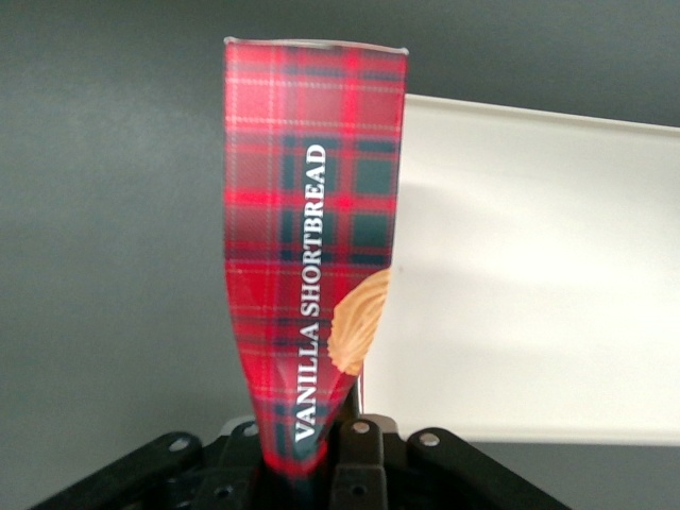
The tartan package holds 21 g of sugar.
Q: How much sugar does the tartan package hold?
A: 21 g
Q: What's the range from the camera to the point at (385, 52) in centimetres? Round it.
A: 9
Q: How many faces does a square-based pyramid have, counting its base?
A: Five faces
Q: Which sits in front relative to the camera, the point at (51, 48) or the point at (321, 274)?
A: point at (321, 274)
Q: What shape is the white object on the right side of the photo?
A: Roughly rectangular
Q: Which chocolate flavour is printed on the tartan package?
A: None; it says vanilla shortbread
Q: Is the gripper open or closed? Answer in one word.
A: Closed
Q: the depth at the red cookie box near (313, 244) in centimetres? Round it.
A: 9
